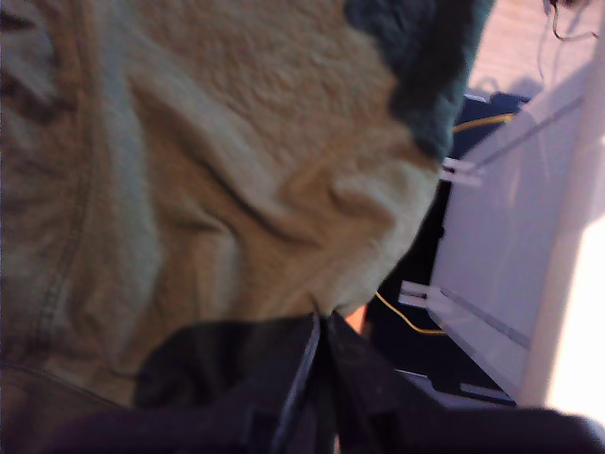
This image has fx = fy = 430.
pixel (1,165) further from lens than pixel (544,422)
yes
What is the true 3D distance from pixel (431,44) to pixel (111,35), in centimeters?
12.8 cm
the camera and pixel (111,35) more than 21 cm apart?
no
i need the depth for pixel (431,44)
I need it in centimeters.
17.6 cm
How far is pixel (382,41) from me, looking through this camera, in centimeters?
17.6 cm
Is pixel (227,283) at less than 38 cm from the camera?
yes
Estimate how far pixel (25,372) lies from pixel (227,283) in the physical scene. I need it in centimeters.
8.5 cm
